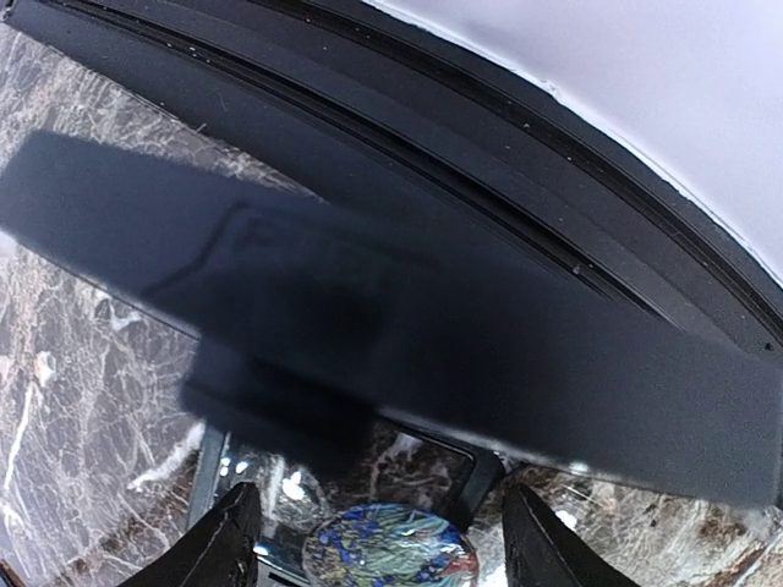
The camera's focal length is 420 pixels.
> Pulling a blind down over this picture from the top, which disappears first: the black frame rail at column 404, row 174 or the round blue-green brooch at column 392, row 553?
The black frame rail
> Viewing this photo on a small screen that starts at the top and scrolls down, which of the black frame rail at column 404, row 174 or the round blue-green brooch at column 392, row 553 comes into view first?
The black frame rail
